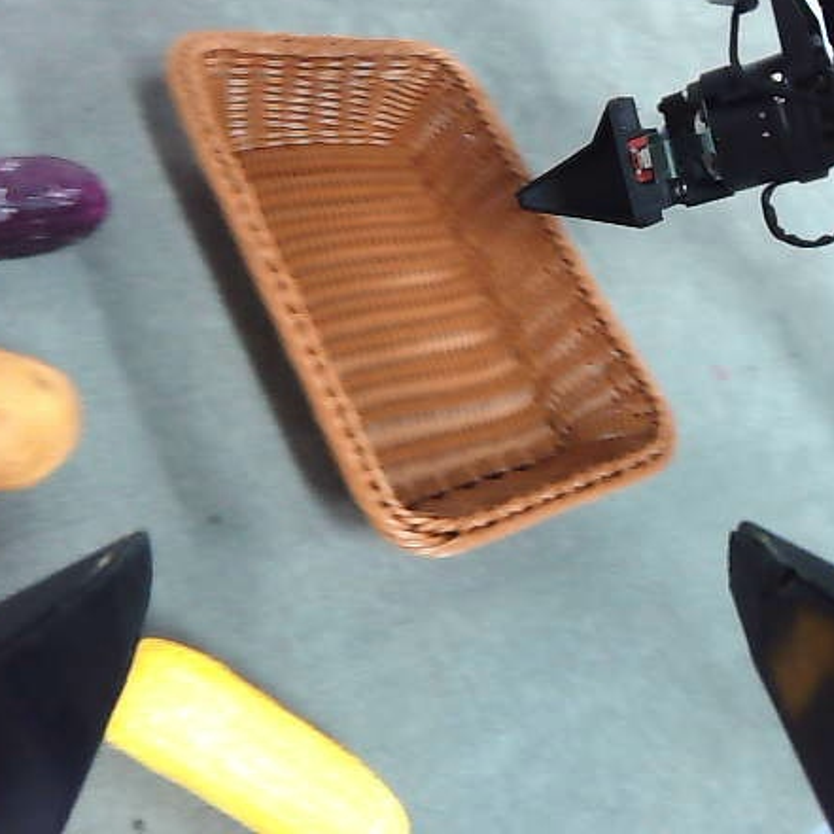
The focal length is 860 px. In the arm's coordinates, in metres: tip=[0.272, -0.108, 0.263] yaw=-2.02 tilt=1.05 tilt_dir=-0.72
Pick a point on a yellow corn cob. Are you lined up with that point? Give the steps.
Yellow corn cob: at (191, 721)
Spot straight below the gripper: (158, 821)
Error right in the picture ≈ 0.000 m
Error up in the picture ≈ 0.025 m
Picture right, in the arm's axes = (cos(yaw), sin(yaw)) = (cos(-2.02), sin(-2.02)) = (-0.434, -0.901)
Picture up, in the arm's axes = (-sin(yaw), cos(yaw)) = (0.901, -0.434)
Move = error right × picture right + error up × picture up = 0.000 × (-0.434, -0.901) + 0.025 × (0.901, -0.434) = (0.023, -0.011) m
Target = tip + move = (0.272, -0.108) + (0.023, -0.011) = (0.295, -0.119) m
Distance to move = √(0.023² + (-0.011)²) = 0.025 m
Lined up (within 0.02 m)? 0.025 ≥ 0.02, so no
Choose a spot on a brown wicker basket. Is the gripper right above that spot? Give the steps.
Brown wicker basket: at (481, 394)
Spot straight below the gripper: (158, 821)
Error right in the picture ≈ 0.137 m
Error up in the picture ≈ 0.226 m
Picture right, in the arm's axes = (cos(yaw), sin(yaw)) = (cos(-2.02), sin(-2.02)) = (-0.434, -0.901)
Picture up, in the arm's axes = (-sin(yaw), cos(yaw)) = (0.901, -0.434)
Move = error right × picture right + error up × picture up = 0.137 × (-0.434, -0.901) + 0.226 × (0.901, -0.434) = (0.144, -0.222) m
Target = tip + move = (0.272, -0.108) + (0.144, -0.222) = (0.416, -0.330) m
Distance to move = √(0.144² + (-0.222)²) = 0.265 m
Lined up (within 0.02 m)? 0.265 ≥ 0.02, so no
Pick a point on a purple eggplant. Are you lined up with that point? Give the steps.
Purple eggplant: at (2, 208)
Spot straight below the gripper: (158, 821)
Error right in the picture ≈ -0.117 m
Error up in the picture ≈ 0.229 m
Picture right, in the arm's axes = (cos(yaw), sin(yaw)) = (cos(-2.02), sin(-2.02)) = (-0.434, -0.901)
Picture up, in the arm's axes = (-sin(yaw), cos(yaw)) = (0.901, -0.434)
Move = error right × picture right + error up × picture up = -0.117 × (-0.434, -0.901) + 0.229 × (0.901, -0.434) = (0.257, 0.006) m
Target = tip + move = (0.272, -0.108) + (0.257, 0.006) = (0.529, -0.102) m
Distance to move = √(0.257² + 0.006²) = 0.257 m
Lined up (within 0.02 m)? 0.257 ≥ 0.02, so no
